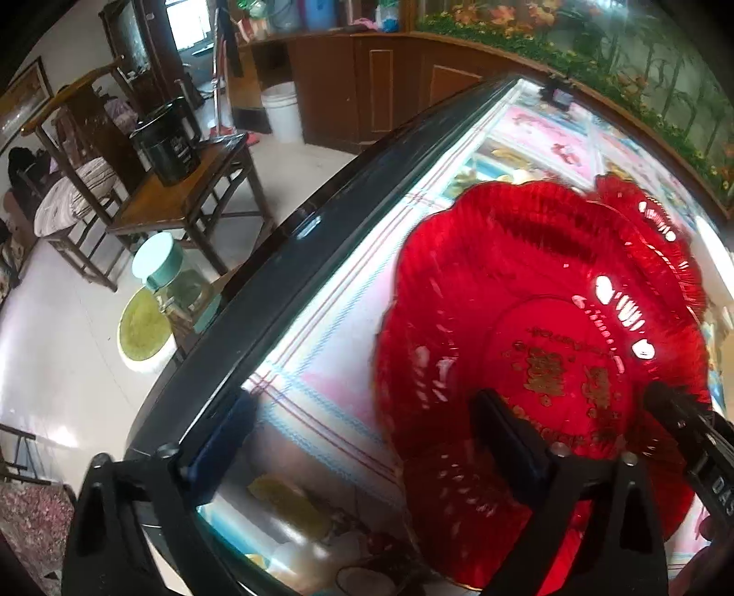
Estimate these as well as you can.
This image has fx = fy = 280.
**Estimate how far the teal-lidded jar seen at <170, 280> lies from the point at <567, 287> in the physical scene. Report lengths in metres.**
Around 0.361 metres

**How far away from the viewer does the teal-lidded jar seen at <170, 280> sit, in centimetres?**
Around 26.0 centimetres

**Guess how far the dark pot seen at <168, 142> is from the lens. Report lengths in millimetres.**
Around 544 millimetres

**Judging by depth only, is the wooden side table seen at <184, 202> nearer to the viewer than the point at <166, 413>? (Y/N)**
N

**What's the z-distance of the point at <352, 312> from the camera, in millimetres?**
Around 138 millimetres

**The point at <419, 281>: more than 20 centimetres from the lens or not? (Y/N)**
N

